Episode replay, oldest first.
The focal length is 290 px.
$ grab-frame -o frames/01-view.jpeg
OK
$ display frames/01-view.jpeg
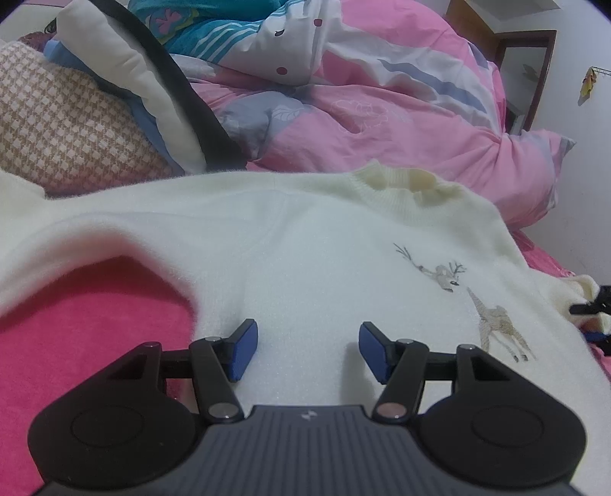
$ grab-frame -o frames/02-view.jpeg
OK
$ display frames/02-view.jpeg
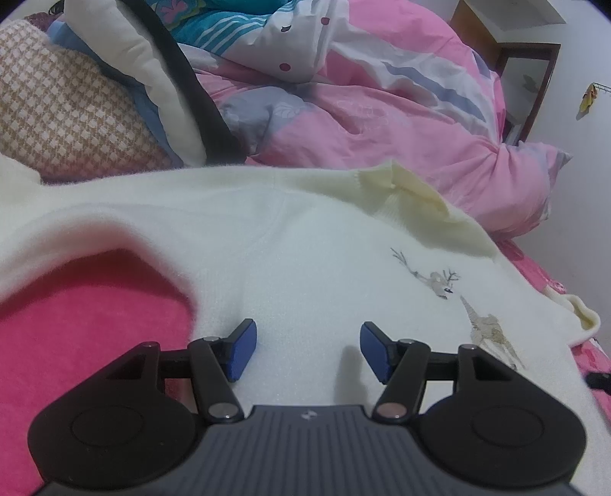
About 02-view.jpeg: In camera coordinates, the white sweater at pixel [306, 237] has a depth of 25 cm.
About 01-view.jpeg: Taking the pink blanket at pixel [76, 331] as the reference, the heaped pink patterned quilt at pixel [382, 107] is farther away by 33 cm.
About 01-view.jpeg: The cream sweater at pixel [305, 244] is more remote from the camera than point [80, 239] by 12 cm.
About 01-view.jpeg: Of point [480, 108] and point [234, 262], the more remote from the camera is point [480, 108].
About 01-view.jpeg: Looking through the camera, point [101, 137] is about 20 cm away.
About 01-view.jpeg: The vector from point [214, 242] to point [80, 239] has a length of 9 cm.
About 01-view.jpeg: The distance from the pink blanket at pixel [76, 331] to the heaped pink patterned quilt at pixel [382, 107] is 53 cm.
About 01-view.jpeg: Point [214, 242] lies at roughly 19 cm from the camera.
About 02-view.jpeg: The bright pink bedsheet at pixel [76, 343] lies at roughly 11 cm from the camera.
